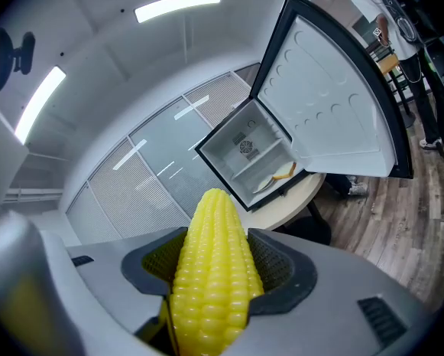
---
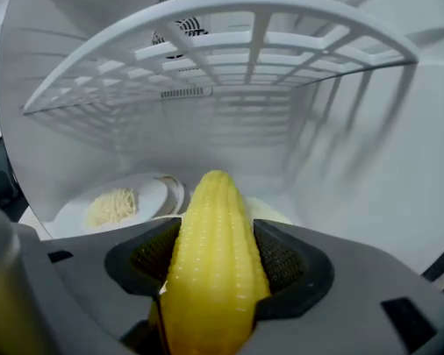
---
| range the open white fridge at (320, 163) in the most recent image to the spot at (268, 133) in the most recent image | 0.1 m |
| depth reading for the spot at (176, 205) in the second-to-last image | 1.5 m |
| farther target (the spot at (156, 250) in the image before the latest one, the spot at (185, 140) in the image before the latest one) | the spot at (185, 140) in the image before the latest one |
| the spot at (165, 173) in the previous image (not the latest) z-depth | 1.5 m |
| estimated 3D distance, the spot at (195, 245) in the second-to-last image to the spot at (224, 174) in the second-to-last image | 0.5 m |
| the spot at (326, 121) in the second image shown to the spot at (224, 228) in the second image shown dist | 0.1 m |
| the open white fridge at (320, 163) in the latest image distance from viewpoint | 0.1 m |
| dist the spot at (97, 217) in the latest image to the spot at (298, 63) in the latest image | 0.2 m |
